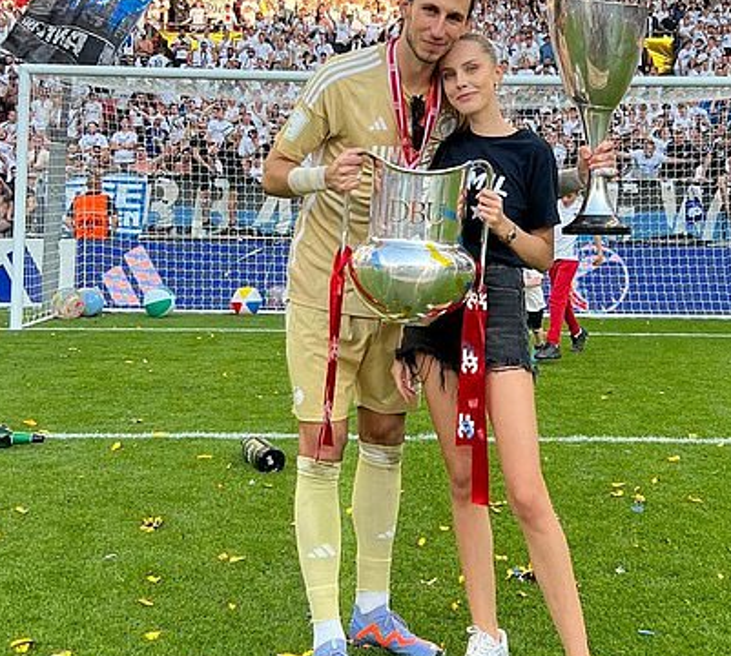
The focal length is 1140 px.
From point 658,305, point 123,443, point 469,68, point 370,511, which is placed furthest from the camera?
point 658,305

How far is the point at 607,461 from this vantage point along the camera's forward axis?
5.58 metres

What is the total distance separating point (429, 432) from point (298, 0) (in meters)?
17.7

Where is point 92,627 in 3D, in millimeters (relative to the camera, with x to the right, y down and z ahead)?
(-817, 898, 3516)

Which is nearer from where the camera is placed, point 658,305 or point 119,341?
point 119,341

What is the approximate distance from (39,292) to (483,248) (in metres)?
10.4

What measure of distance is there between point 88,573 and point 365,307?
1569 millimetres

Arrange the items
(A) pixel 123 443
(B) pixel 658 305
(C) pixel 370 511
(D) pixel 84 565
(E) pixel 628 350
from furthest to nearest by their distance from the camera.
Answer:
(B) pixel 658 305 > (E) pixel 628 350 > (A) pixel 123 443 > (D) pixel 84 565 > (C) pixel 370 511

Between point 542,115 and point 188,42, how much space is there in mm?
9415

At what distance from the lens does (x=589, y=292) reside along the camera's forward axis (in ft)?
41.2

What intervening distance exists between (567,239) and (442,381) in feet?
24.0

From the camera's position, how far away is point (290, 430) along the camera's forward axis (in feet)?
21.1

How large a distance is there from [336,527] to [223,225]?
31.5 feet

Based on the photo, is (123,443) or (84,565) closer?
(84,565)

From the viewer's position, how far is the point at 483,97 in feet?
9.26

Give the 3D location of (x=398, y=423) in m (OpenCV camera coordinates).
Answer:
(0.10, 0.28, 3.34)

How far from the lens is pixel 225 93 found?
42.3ft

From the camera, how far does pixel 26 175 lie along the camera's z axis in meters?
11.5

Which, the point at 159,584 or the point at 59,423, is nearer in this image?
the point at 159,584

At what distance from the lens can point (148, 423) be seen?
259 inches

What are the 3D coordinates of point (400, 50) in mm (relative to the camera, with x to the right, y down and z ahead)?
(92, -743, 3029)

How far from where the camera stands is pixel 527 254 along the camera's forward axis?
9.29 ft

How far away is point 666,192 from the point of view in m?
12.3
